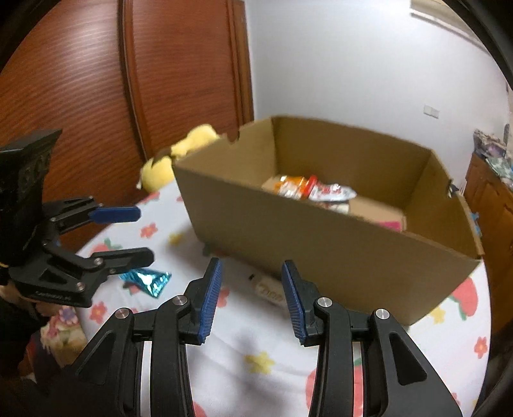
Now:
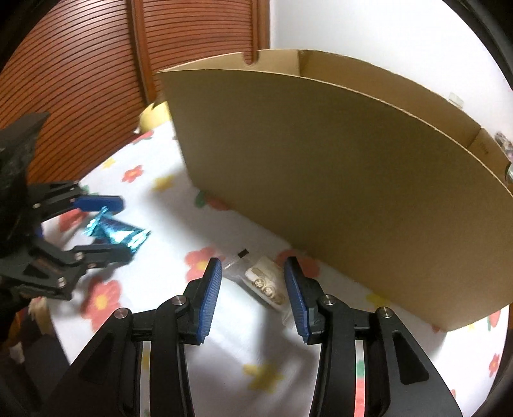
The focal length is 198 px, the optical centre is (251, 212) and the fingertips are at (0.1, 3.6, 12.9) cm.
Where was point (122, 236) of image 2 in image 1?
[149, 279]
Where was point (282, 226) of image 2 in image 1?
[274, 264]
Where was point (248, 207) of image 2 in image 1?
[244, 253]
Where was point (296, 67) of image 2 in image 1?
[271, 133]
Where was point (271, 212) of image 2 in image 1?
[264, 254]
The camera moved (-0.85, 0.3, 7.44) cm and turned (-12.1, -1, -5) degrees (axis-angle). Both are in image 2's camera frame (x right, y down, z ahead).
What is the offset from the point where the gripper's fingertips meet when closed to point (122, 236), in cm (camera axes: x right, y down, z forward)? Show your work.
In image 1: (149, 279)
Lens distortion: too large to triangulate
Depth by eye ≈ 14.4 cm
Right of the camera ≈ -11.2 cm
Down from the camera ≈ 2.1 cm
Offset = (right, down, depth) − fingertips = (-11.2, 2.1, 14.4) − (0.1, 3.6, 12.9) = (-11.3, -1.5, 1.5) cm
Would the fingertips close on that exact spot? no
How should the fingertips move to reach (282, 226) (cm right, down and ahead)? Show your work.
In image 1: (274, 264)
Lens distortion: small
Without the rotation = (274, 264) rotated by (12.1, 1, 5) degrees = (274, 223)
Parallax in x = 274 − 282 = -8 px, too small to triangulate
Depth by eye ≈ 13.2 cm
Right of the camera = (x − centre x) × depth / focal length = (282 − 251) × 13.2 / 198 = 2.1 cm
Down from the camera = (y − centre y) × depth / focal length = (226 − 212) × 13.2 / 198 = 0.9 cm
Offset = (right, down, depth) − fingertips = (2.1, 0.9, 13.2) − (0.1, 3.6, 12.9) = (2.0, -2.7, 0.3) cm
Would the fingertips close on that exact spot? no
